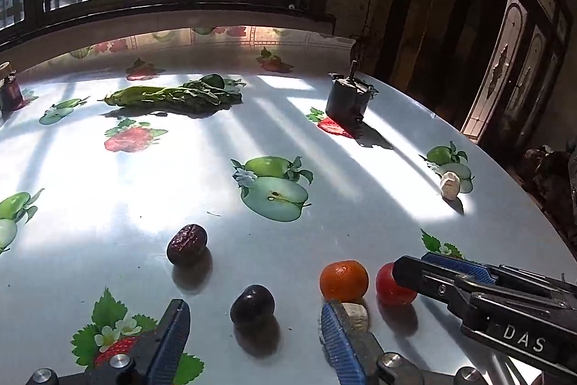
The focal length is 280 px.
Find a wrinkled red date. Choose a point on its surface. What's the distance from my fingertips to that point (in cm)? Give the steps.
Where the fingertips would meet: pixel (255, 303), depth: about 13.1 cm
Wrinkled red date: pixel (184, 249), depth: about 17.1 cm
Forward = object depth - fingertip depth = 17.1 - 13.1 = 4.0 cm
Right of the fingertips: about -4.4 cm
Down from the fingertips: about -2.3 cm
Straight-line distance = sqrt(forward^2 + right^2 + down^2) = sqrt(4.0^2 + (-4.4)^2 + (-2.3)^2) = 6.4 cm
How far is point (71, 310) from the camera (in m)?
0.148
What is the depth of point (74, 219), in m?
0.197
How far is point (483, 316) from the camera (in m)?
0.080
